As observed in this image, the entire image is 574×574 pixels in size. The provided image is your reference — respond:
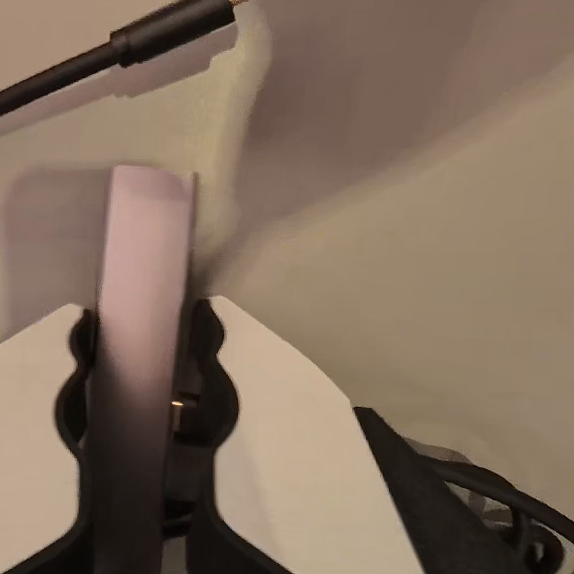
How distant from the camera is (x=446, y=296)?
15.7cm

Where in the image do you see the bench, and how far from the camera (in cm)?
(482, 188), 15.3 cm

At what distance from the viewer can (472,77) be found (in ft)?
0.482

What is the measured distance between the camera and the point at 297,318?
151 millimetres

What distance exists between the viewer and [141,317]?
12.4cm

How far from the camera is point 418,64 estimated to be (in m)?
0.144

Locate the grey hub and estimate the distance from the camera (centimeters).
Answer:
(137, 397), 12.6 centimeters

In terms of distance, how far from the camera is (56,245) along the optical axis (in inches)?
5.31
